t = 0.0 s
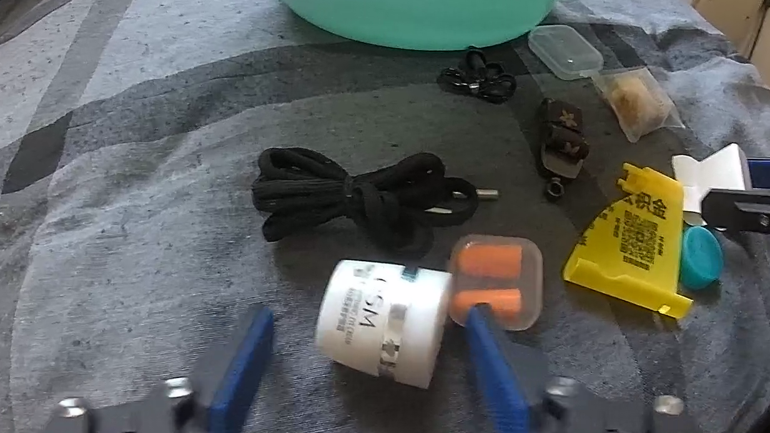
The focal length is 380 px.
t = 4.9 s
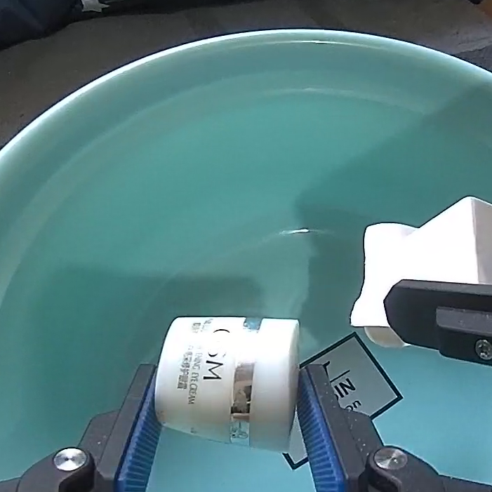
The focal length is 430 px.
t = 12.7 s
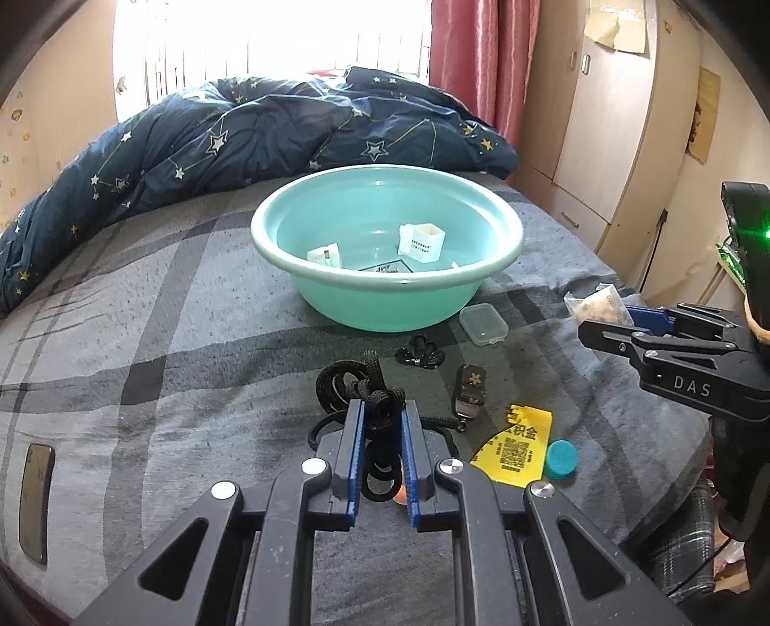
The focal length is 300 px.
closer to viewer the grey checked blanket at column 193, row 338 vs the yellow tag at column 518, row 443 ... the yellow tag
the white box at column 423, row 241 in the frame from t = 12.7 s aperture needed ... 54 mm
